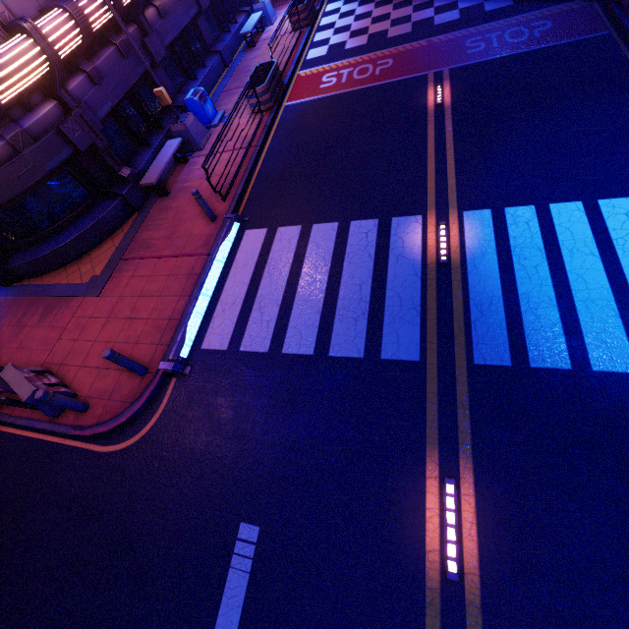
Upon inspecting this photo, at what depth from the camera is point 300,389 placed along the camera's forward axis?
6148mm

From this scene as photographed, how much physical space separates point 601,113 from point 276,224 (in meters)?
8.52

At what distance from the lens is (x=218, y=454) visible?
233 inches

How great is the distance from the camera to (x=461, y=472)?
4746 millimetres

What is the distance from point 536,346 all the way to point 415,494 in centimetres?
320

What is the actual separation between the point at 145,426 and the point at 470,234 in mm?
8149

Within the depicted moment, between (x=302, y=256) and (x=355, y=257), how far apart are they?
138cm

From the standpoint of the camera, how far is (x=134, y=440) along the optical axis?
6590 millimetres

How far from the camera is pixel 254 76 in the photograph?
1241 centimetres

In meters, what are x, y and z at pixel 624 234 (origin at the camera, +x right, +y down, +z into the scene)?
(5.87, -1.52, 5.95)

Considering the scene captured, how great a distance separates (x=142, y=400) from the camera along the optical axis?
6824 millimetres

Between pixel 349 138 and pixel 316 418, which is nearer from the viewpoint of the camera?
pixel 316 418

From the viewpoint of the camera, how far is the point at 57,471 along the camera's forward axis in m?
6.72

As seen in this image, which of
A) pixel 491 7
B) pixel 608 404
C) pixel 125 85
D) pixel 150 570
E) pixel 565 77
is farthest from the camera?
pixel 491 7

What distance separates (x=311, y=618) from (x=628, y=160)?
10431mm

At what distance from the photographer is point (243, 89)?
425 inches

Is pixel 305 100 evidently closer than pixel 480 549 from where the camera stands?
No

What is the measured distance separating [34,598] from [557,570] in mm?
8298

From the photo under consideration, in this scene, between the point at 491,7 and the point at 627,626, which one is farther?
the point at 491,7

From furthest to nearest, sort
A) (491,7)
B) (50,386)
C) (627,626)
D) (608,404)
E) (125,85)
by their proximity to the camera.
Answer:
(491,7) → (125,85) → (50,386) → (608,404) → (627,626)

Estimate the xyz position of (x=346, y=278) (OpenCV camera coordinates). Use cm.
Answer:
(74, -83, 724)

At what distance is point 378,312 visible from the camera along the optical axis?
6.55m

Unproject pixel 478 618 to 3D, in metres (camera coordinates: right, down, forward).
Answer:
(2.04, 3.79, 3.92)
